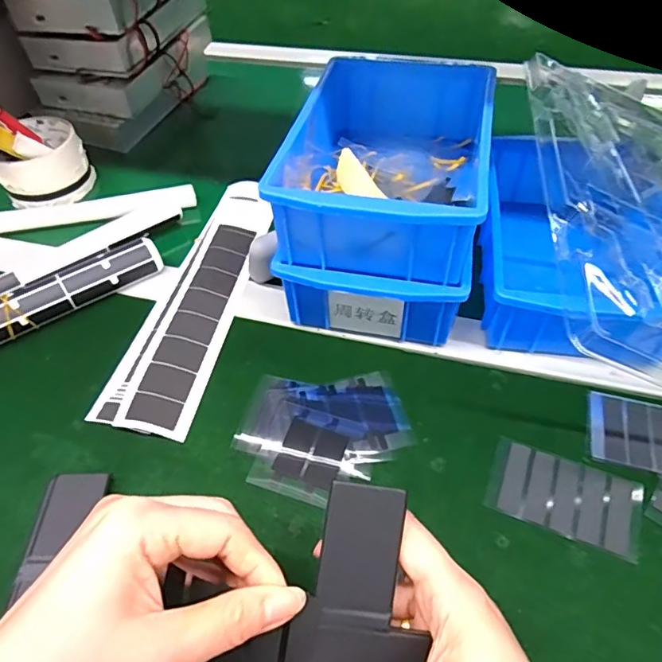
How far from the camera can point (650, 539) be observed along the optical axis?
0.292 metres

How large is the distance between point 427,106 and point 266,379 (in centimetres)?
27.2

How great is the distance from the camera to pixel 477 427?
1.118ft

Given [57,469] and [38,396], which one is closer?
[57,469]

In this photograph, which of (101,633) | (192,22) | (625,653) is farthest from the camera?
(192,22)

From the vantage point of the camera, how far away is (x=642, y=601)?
272 millimetres

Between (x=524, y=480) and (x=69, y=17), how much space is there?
23.64 inches

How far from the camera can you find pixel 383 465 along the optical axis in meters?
0.328

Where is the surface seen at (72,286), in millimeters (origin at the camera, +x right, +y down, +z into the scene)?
(-209, -36, 411)

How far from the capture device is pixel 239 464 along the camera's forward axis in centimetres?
33.2

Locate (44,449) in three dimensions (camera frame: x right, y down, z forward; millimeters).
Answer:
(-194, 81, 345)

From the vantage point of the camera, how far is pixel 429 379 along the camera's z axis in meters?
0.367

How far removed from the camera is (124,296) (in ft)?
1.413

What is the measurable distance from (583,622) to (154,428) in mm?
278

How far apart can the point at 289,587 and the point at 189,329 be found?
0.232 metres

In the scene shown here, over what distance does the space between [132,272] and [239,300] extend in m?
0.096

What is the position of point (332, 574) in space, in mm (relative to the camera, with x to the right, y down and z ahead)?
(1, 103, 216)

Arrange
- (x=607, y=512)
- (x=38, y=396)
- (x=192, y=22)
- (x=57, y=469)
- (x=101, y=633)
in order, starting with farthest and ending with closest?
(x=192, y=22)
(x=38, y=396)
(x=57, y=469)
(x=607, y=512)
(x=101, y=633)

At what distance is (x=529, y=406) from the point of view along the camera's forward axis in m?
0.351

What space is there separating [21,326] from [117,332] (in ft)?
0.241

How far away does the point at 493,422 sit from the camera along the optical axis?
34.2 centimetres

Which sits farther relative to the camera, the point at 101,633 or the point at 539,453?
the point at 539,453
